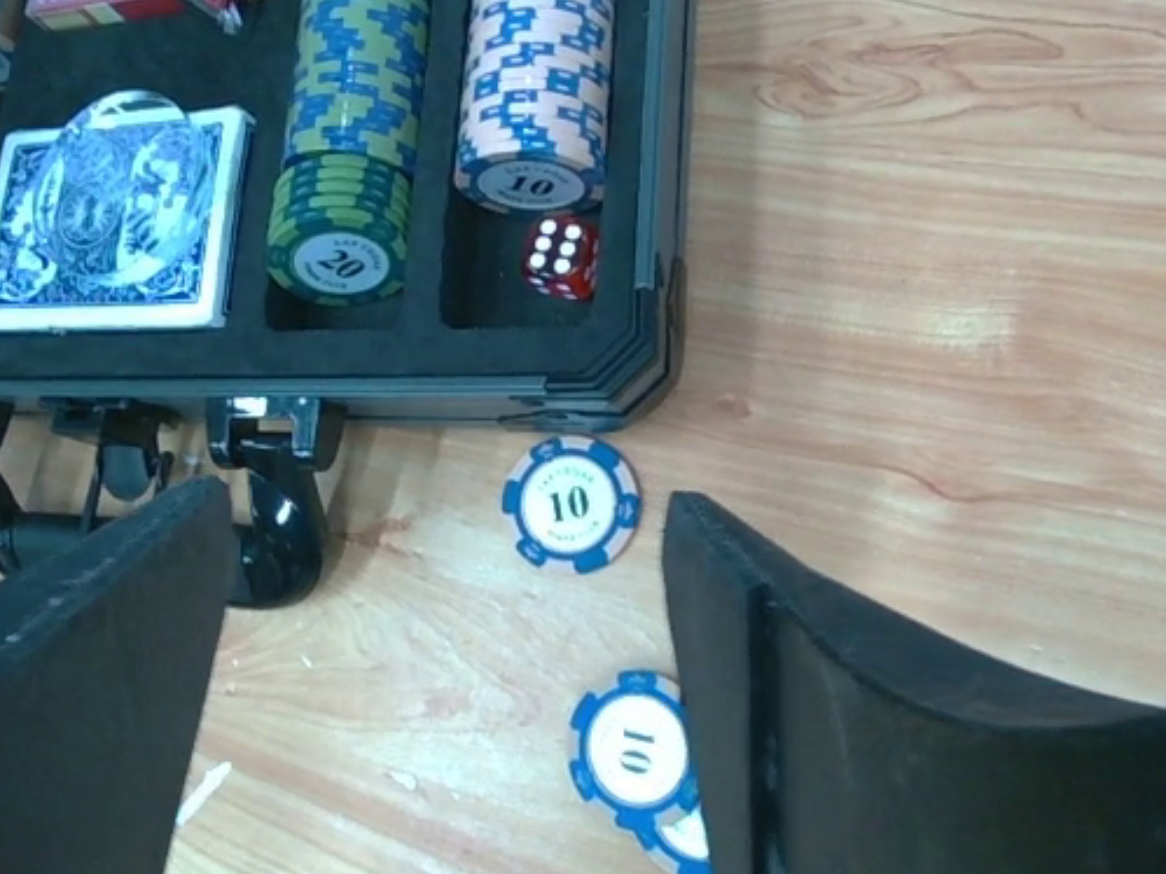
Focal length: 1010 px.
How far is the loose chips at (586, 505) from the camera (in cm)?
29.4
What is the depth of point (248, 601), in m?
0.302
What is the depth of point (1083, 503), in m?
0.247
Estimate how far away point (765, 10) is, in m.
0.309
